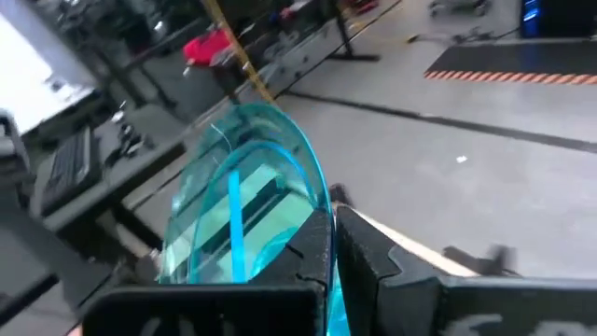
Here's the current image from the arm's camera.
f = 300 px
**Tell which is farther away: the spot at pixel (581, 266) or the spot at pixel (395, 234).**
The spot at pixel (581, 266) is further.

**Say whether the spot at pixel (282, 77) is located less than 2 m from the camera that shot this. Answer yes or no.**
No.

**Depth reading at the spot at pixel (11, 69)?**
2.12 m or so.

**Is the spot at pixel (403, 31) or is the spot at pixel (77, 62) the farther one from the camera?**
The spot at pixel (403, 31) is further away.

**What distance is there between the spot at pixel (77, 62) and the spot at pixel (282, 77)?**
Roughly 2.96 m.

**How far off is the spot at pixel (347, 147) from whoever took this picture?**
It's 2.23 m away.

